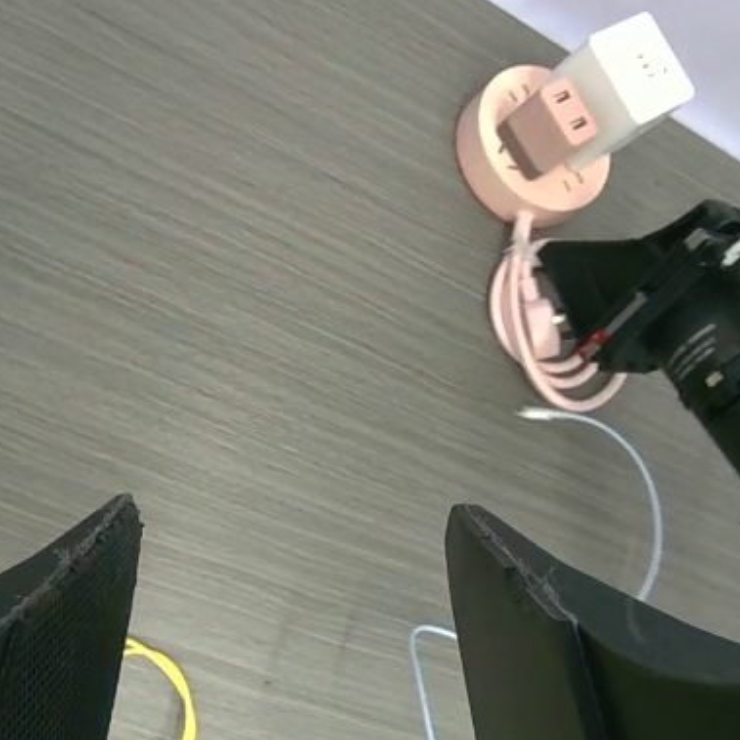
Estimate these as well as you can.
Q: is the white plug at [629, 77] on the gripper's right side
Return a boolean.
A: true
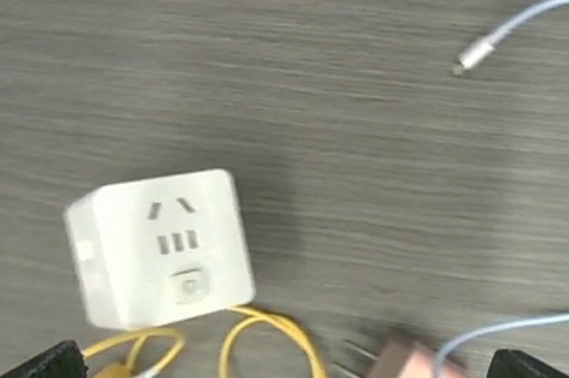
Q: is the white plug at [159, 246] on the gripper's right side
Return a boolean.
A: false
